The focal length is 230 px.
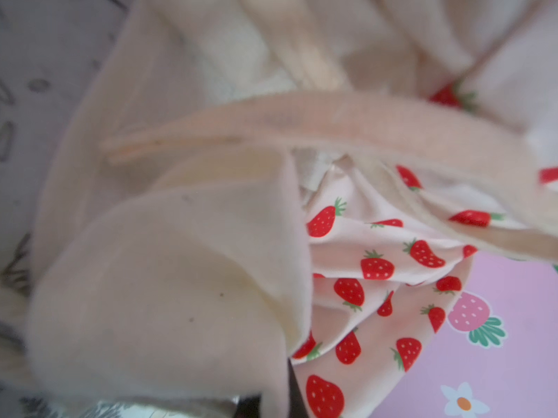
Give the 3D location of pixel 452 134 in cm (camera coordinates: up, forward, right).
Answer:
(1.3, 4.6, 3.3)

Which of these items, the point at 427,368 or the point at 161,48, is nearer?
the point at 161,48

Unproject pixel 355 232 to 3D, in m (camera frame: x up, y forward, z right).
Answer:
(-0.012, 0.124, 0.040)

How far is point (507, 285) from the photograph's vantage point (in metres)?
0.384

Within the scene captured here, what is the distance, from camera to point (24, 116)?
0.045 m

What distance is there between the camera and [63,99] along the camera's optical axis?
4.8 cm

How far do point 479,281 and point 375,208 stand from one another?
42.8 centimetres

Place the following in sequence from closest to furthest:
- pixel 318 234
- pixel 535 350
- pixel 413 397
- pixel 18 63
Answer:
pixel 18 63 < pixel 318 234 < pixel 535 350 < pixel 413 397

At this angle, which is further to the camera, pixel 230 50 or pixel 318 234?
pixel 318 234

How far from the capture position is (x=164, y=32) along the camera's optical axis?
5.4 centimetres

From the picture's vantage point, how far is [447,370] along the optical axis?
1.320 ft

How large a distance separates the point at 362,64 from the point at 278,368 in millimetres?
79

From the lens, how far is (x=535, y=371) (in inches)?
13.85

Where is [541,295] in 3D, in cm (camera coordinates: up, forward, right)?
(-12.4, 36.3, 40.2)

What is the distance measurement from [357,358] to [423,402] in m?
0.429

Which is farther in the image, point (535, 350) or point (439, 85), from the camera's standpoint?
point (535, 350)

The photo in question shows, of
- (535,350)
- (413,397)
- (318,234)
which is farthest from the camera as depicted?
(413,397)

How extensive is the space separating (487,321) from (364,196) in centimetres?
44.8

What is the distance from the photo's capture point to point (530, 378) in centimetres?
35.3

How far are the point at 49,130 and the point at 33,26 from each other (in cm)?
1.7

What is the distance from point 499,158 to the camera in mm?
49

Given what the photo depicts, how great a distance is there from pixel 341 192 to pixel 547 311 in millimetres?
475

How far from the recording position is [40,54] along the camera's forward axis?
4.5 centimetres
